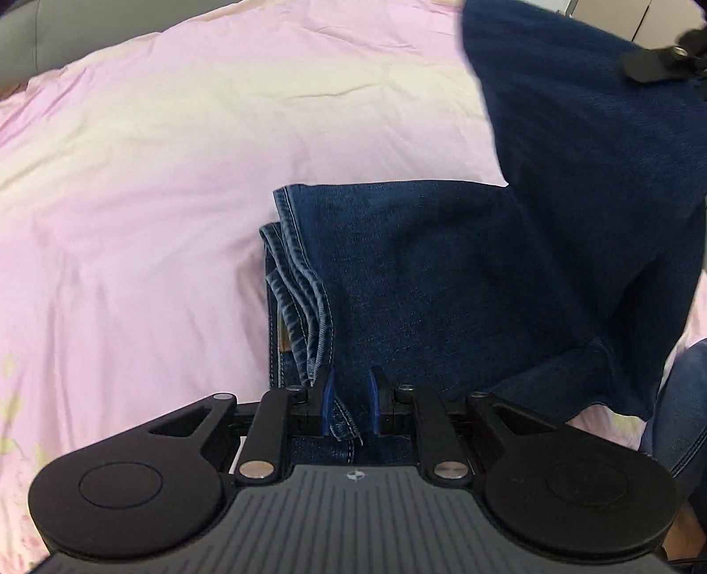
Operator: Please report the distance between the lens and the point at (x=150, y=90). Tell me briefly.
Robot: Somewhere near 37.0 centimeters.
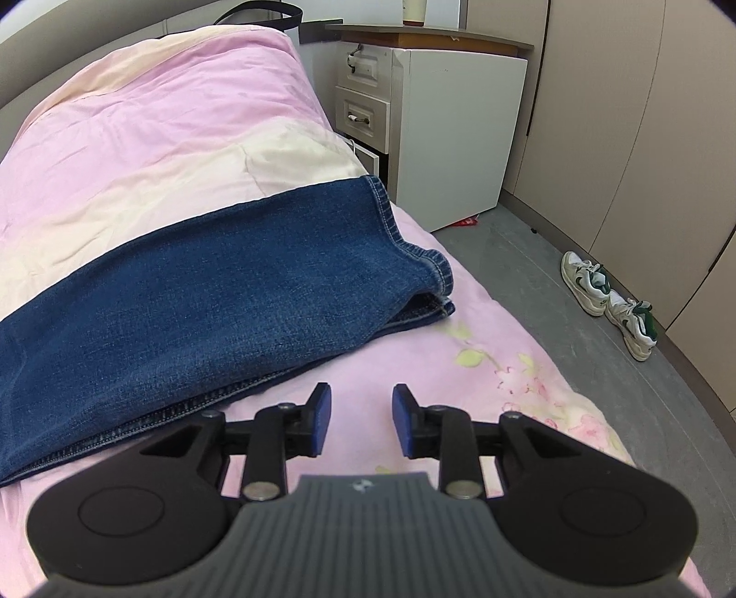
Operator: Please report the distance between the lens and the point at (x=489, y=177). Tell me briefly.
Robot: Somewhere near 121.9 centimeters.
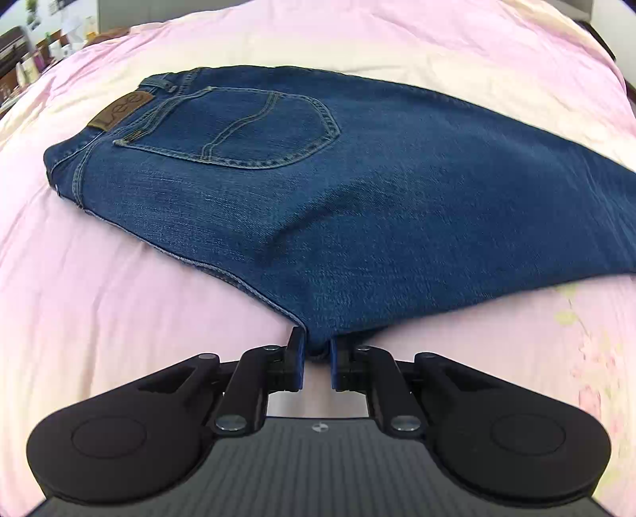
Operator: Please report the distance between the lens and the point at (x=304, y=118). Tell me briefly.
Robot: Somewhere near 22.0 centimeters.
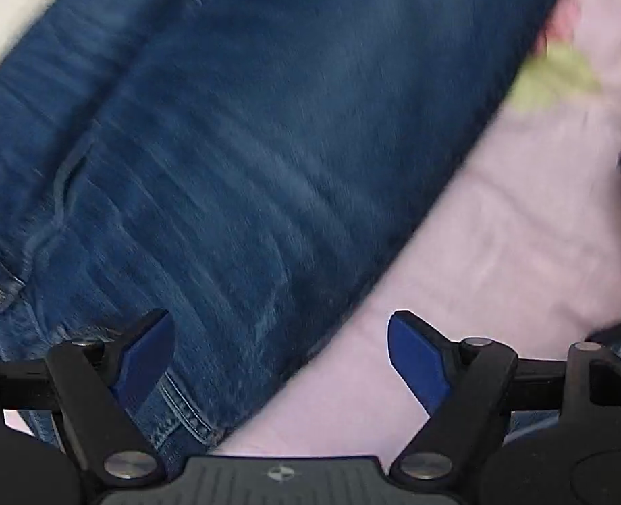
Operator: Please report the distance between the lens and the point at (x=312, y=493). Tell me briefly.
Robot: Somewhere near 5.9 centimeters.
